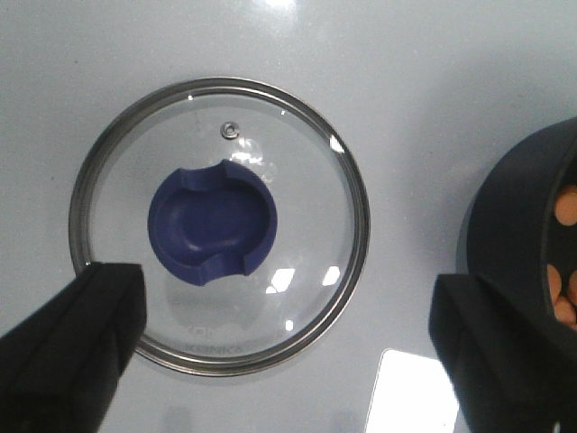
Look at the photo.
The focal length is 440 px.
### The surface at column 75, row 199 to the surface at column 124, row 29, how far?
107 millimeters

### Estimate the camera's range to the surface at column 124, row 29.
272 millimeters

### Checking: how far is the surface at column 29, row 172 from my camera right now?
262 millimeters

### Which of these two is further from the camera: the surface at column 541, row 19, the surface at column 30, row 420?
The surface at column 541, row 19

### I want to know how far the surface at column 135, row 366 is from the camera.
257 millimeters

